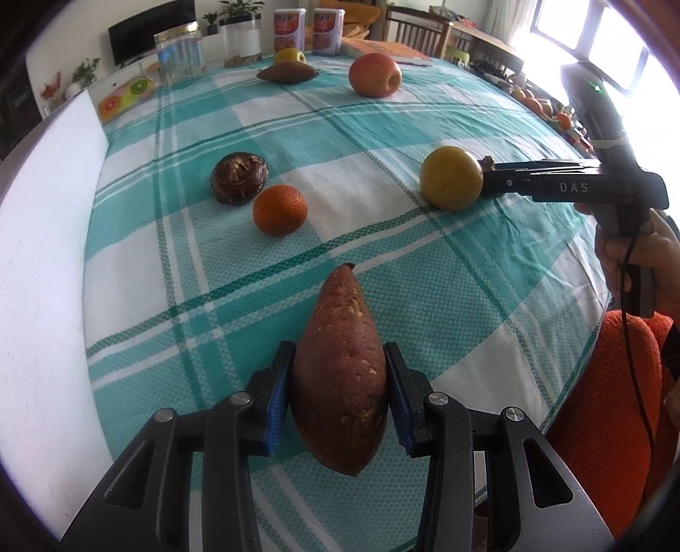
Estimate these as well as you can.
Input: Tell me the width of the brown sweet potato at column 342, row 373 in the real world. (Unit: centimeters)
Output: 3.7 cm.
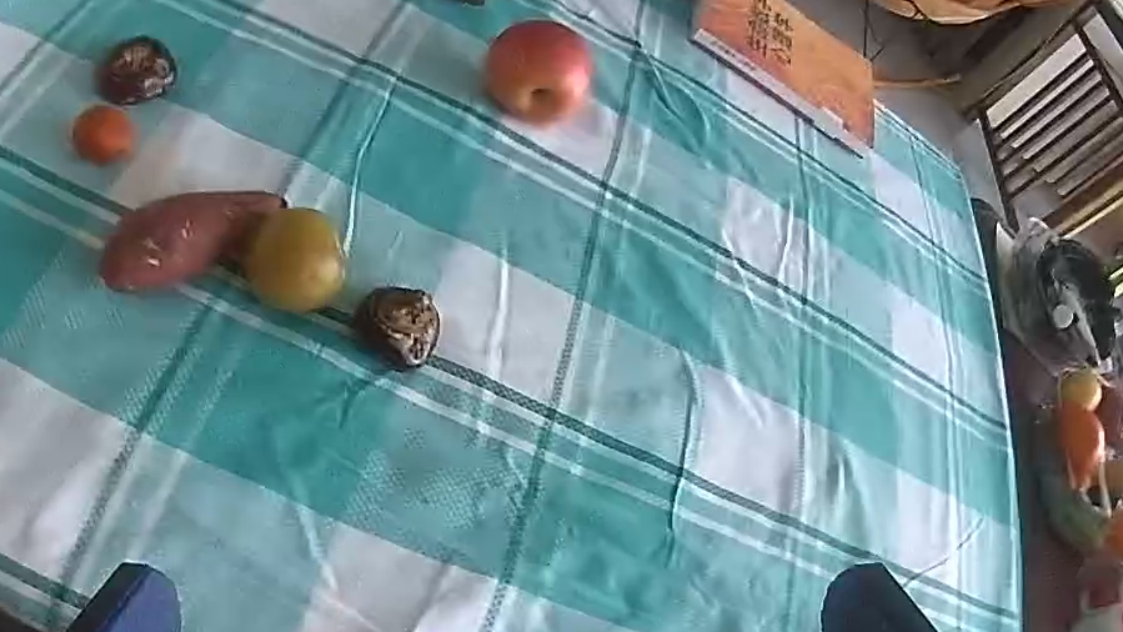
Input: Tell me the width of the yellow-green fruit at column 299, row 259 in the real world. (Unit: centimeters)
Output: 5.0 cm.
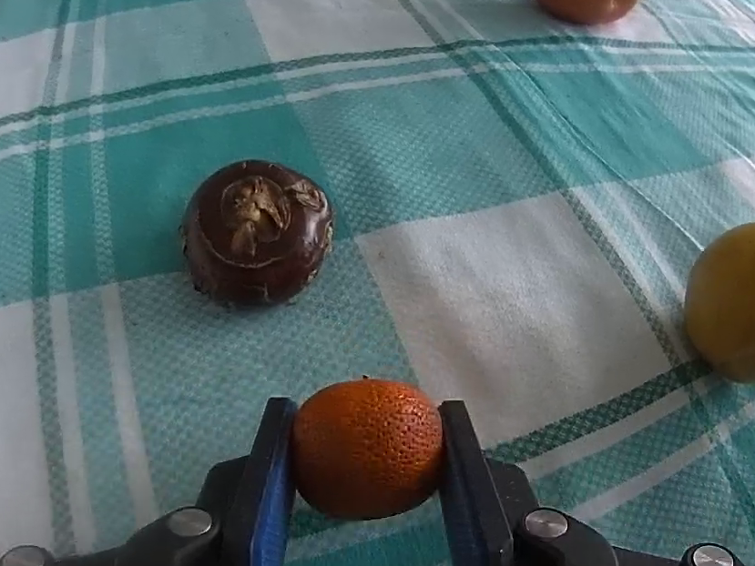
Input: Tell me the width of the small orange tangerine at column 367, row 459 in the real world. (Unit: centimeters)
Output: 2.9 cm.
